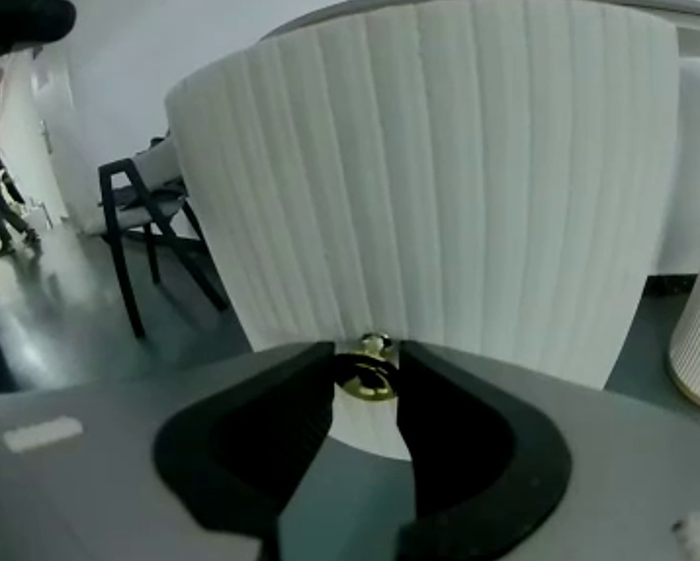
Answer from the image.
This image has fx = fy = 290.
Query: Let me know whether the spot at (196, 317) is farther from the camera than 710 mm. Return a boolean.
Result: true
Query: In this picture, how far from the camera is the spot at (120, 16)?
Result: Estimated at 865 mm.
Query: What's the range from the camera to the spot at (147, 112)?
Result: Around 1123 mm.
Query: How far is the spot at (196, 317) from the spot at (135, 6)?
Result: Roughly 1439 mm.
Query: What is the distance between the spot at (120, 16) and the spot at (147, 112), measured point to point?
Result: My estimate is 545 mm.
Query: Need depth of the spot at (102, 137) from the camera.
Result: It's 1409 mm away.
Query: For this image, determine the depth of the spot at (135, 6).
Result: Roughly 808 mm from the viewpoint.
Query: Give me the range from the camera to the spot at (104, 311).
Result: Looks like 1216 mm.
